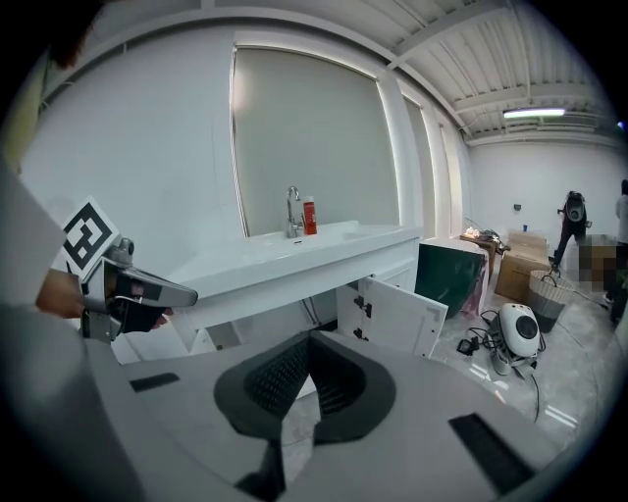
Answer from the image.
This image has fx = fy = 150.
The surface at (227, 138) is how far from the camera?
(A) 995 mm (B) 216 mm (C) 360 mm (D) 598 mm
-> D
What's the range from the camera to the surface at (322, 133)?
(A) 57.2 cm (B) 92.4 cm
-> B
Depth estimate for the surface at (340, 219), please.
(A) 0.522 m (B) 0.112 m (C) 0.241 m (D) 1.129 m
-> D
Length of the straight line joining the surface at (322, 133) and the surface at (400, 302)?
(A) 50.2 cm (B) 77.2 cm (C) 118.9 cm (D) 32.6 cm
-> C
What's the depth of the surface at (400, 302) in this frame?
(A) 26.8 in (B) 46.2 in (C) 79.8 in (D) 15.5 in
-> D
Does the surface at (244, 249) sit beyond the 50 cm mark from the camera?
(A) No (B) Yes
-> B
